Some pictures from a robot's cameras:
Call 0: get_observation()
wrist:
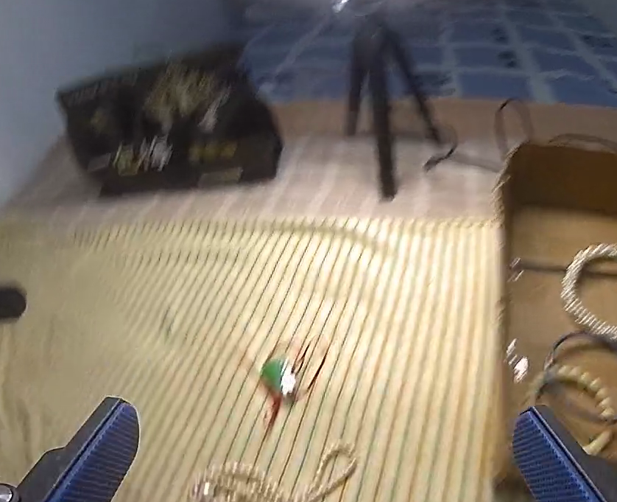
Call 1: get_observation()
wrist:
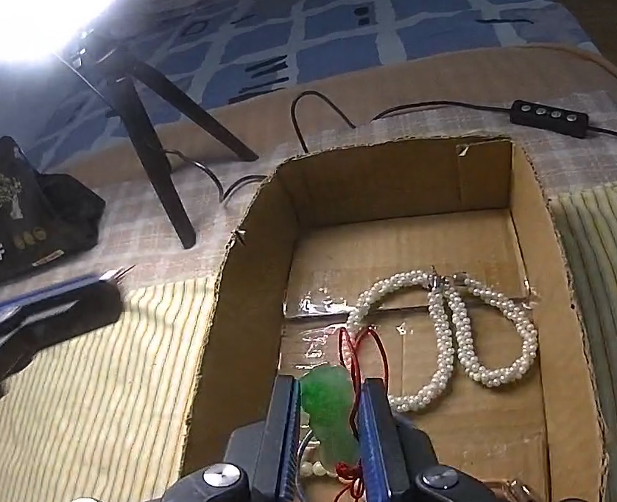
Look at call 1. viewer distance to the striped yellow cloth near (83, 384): 32 centimetres
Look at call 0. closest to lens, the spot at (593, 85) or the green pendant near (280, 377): The green pendant near (280, 377)
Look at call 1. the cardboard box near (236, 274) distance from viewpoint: 26 centimetres
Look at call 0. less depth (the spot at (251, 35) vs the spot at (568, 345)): The spot at (568, 345)
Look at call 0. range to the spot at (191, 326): 34 centimetres
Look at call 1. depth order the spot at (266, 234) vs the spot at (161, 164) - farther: The spot at (161, 164)
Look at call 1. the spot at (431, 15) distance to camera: 58 centimetres
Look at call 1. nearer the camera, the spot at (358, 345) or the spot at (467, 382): The spot at (467, 382)
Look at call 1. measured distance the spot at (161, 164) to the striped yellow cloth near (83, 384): 19 centimetres
